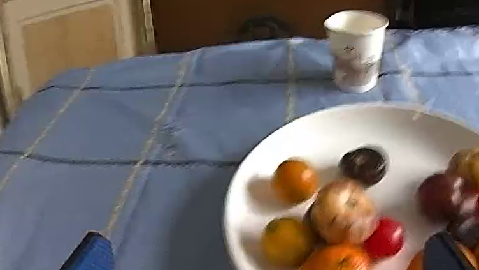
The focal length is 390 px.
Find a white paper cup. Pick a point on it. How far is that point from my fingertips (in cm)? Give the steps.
Where the fingertips would meet: at (266, 232), depth ~ 13.1 cm
White paper cup: at (357, 50), depth ~ 43.9 cm
Forward = object depth - fingertip depth = 43.9 - 13.1 = 30.8 cm
Right of the fingertips ~ 10.4 cm
Down from the fingertips ~ -12.7 cm
Straight-line distance = sqrt(forward**2 + right**2 + down**2) = sqrt(30.8**2 + 10.4**2 + (-12.7)**2) = 34.9 cm
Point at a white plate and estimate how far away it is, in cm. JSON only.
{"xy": [265, 149], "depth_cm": 34.7}
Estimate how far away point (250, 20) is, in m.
1.28
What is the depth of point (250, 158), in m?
0.33
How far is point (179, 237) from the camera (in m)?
0.31
